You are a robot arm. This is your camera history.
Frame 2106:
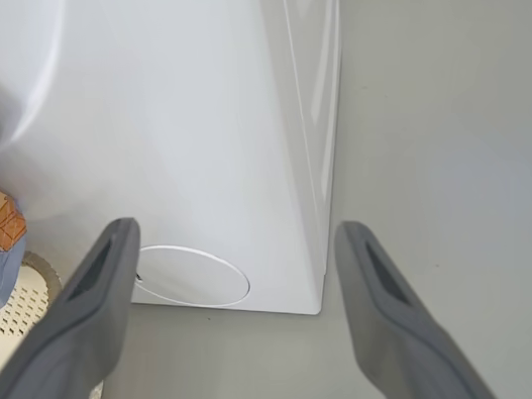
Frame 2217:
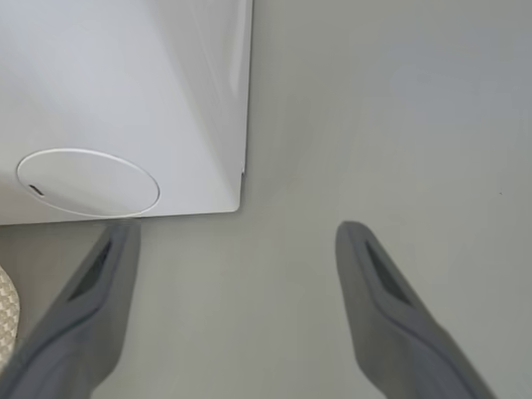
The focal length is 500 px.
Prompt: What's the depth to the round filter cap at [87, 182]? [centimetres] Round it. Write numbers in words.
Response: Thirty-six centimetres

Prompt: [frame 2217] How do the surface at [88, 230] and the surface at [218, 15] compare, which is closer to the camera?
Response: The surface at [218, 15]

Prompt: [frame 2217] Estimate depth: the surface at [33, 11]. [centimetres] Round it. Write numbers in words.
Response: Twenty-two centimetres

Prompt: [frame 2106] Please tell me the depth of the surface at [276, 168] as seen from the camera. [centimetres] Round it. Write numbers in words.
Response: Twenty-eight centimetres

